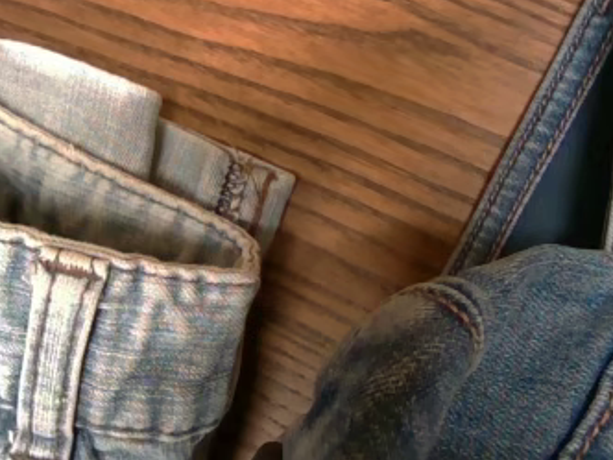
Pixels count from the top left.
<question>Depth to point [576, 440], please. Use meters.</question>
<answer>0.13</answer>
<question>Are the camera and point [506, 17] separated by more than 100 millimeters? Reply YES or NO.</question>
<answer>YES</answer>
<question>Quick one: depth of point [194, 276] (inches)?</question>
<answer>5</answer>
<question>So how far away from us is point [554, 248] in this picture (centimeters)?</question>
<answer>13</answer>
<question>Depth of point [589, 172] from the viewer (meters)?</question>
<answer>0.14</answer>
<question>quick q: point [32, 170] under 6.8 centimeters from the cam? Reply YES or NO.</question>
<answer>NO</answer>
